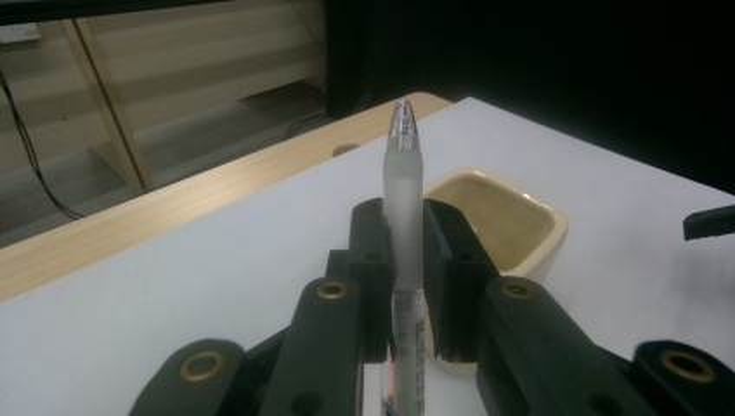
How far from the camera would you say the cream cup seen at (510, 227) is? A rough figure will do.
Maybe 25 cm.

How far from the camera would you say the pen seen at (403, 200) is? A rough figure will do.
Maybe 9 cm.

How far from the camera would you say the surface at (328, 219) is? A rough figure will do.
Maybe 37 cm.

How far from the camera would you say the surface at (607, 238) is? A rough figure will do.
Maybe 37 cm.

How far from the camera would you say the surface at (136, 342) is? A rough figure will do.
Maybe 26 cm.

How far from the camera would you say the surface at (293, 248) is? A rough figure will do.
Maybe 34 cm.

